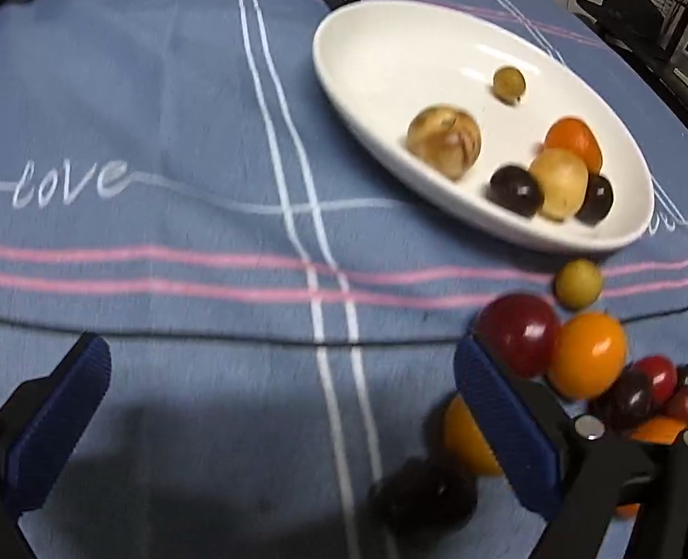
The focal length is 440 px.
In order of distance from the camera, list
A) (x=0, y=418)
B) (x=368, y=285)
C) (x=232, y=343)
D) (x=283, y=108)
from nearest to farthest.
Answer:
1. (x=0, y=418)
2. (x=232, y=343)
3. (x=368, y=285)
4. (x=283, y=108)

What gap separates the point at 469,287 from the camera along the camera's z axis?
19.8cm

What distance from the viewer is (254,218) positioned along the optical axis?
0.190 m

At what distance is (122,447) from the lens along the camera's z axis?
0.126 meters

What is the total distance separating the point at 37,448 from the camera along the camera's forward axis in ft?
0.210

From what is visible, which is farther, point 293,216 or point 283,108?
point 283,108

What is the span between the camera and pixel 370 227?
7.95 inches

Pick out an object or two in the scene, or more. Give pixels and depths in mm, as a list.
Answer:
- white oval plate (422, 46): 303 mm
- yellow-green fruit (579, 283): 198 mm
- blue striped cloth (138, 259): 159 mm

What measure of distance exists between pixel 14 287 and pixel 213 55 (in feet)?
0.648

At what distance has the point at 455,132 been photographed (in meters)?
0.206

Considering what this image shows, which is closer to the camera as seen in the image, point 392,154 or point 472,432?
point 472,432

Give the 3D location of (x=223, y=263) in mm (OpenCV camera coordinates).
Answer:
(-48, -6, 169)

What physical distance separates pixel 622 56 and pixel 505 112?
1128 millimetres

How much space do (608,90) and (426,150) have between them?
0.316 meters

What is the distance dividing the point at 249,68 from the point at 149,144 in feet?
0.309

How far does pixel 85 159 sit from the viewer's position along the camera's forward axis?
178mm

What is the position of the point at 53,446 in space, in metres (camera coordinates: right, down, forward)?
(-0.058, 0.038, 0.071)

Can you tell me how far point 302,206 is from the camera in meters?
0.200
